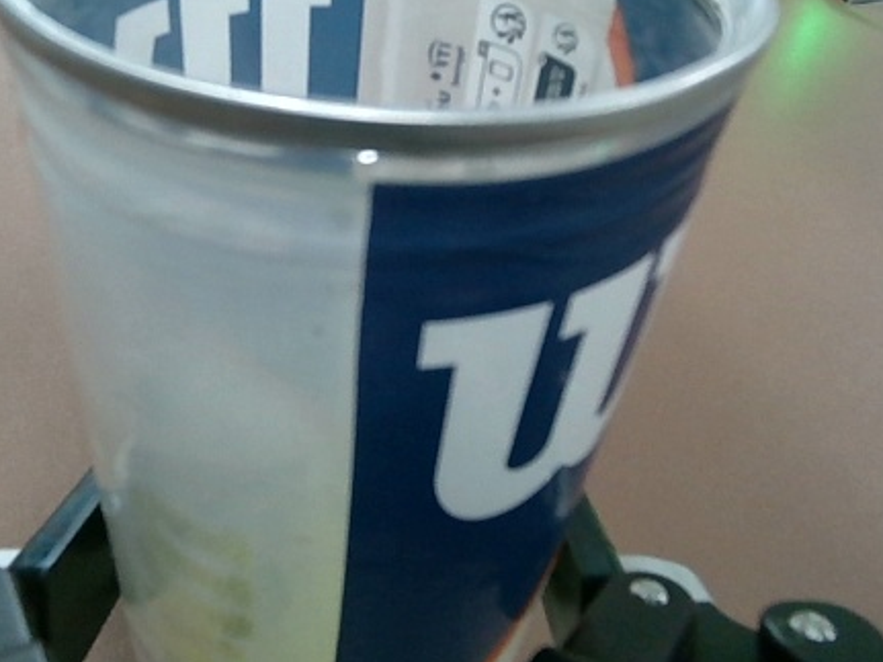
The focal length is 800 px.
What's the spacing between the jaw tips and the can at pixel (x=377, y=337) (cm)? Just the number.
10.0
